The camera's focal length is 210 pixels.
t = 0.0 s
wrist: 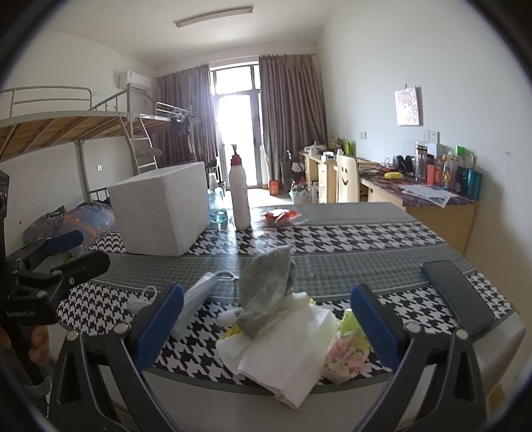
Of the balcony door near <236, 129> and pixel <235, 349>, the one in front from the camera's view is pixel <235, 349>.
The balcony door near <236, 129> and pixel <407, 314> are 4.12 m apart.
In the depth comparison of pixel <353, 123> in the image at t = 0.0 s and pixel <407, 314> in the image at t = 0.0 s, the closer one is pixel <407, 314> in the image at t = 0.0 s.
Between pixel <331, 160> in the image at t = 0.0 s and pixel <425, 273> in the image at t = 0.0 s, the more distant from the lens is pixel <331, 160> in the image at t = 0.0 s.
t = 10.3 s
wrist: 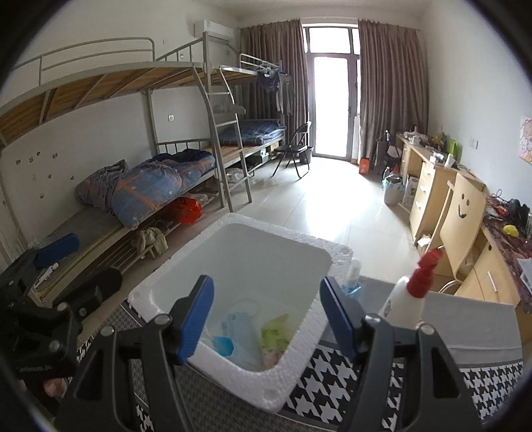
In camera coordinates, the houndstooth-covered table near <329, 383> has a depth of 0.21 m.
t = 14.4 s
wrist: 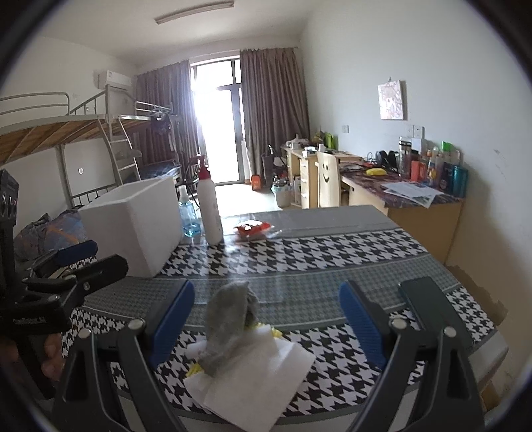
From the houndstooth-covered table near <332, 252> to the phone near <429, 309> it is 0.22 m.
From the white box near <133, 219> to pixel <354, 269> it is 0.39 m.
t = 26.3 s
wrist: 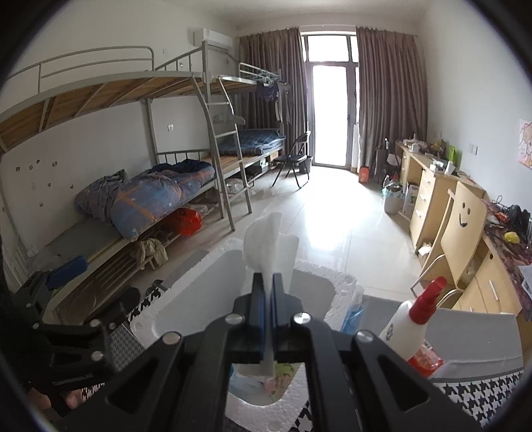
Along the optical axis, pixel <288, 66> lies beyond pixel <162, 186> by 1.51 m.
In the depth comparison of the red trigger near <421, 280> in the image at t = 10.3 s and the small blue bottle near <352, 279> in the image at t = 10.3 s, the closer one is the red trigger.
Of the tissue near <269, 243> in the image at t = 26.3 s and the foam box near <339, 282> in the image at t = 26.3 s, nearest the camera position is the tissue.
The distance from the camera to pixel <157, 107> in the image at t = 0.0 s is 2.09 m.
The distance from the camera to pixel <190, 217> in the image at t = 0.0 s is 0.41 m.
